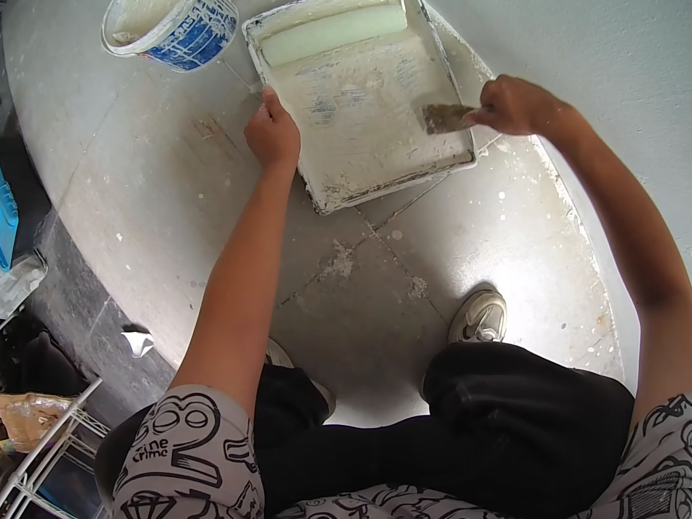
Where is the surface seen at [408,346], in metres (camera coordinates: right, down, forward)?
(0.130, 0.178, 0.602)

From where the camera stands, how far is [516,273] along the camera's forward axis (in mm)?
538

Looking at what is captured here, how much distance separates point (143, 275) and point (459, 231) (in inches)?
26.80

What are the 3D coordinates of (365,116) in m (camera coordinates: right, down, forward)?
(0.031, -0.230, 0.451)

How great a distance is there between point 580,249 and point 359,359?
0.55 meters

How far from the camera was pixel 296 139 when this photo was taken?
41.1cm

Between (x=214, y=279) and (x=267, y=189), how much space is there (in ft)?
0.45

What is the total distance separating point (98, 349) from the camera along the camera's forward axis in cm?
69.2

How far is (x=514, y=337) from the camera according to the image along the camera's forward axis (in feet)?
1.91

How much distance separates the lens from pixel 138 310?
62.2 centimetres

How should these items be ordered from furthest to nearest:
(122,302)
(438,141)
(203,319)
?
1. (122,302)
2. (438,141)
3. (203,319)

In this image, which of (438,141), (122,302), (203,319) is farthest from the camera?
(122,302)

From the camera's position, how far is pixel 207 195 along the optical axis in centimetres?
52.5

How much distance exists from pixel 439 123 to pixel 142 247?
63.8cm

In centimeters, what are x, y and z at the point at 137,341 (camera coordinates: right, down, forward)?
(-55.2, 21.1, 64.6)

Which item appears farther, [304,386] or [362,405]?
[362,405]

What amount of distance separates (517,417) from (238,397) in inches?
9.10

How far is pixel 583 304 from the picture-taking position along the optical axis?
0.55 metres

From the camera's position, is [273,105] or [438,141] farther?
[438,141]

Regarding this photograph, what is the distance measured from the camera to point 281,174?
39.1 cm

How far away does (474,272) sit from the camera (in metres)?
0.54

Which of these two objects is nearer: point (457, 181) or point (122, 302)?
point (457, 181)

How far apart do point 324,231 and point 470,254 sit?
27.0cm
